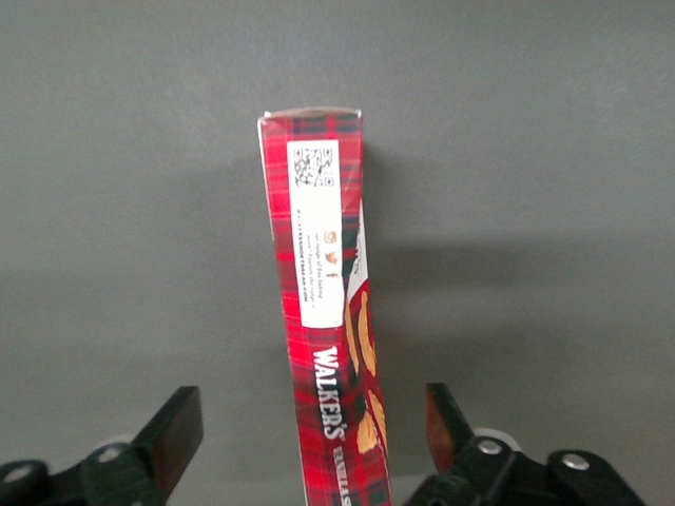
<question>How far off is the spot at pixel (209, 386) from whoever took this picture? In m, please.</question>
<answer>0.290 metres</answer>
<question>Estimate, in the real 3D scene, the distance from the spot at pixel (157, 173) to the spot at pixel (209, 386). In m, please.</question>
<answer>0.150 metres</answer>
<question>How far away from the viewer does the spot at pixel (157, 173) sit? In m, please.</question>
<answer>0.262 metres</answer>
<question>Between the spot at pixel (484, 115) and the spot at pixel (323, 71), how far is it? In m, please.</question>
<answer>0.102 metres</answer>
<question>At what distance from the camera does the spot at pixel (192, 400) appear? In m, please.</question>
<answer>0.142 metres</answer>
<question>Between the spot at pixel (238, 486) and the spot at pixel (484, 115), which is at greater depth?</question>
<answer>the spot at pixel (238, 486)</answer>
